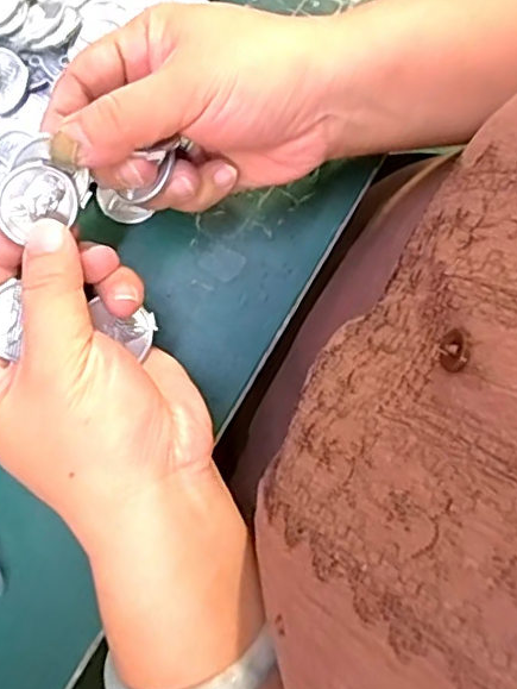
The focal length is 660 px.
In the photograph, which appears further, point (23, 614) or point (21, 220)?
point (23, 614)

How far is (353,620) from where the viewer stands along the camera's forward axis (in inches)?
7.27

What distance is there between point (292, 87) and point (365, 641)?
0.540ft

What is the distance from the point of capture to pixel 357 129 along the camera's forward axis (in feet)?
0.800

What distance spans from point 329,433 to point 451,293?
0.187 feet

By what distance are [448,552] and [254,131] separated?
0.140 m

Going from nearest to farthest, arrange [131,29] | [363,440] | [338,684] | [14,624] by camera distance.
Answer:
[338,684]
[363,440]
[131,29]
[14,624]

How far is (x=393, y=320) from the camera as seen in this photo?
22.8 cm

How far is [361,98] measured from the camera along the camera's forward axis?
0.235m

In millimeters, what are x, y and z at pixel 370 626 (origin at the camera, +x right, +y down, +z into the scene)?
(27, 68, 181)

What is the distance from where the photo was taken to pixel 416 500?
18.6 centimetres

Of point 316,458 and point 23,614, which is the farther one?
point 23,614

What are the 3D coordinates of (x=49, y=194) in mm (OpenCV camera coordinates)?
(-75, -54, 225)

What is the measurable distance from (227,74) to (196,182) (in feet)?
0.143

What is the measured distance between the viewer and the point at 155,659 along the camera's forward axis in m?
0.224

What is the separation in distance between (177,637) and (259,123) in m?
0.168

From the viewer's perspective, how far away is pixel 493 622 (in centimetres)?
16.4

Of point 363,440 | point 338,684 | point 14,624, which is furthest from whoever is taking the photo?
point 14,624

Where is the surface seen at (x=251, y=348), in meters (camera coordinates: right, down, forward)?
(-0.004, 0.000, 0.290)

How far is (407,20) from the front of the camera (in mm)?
230

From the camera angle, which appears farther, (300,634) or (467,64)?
(467,64)

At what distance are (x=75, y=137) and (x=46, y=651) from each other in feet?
0.662

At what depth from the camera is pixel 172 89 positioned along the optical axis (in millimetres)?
210
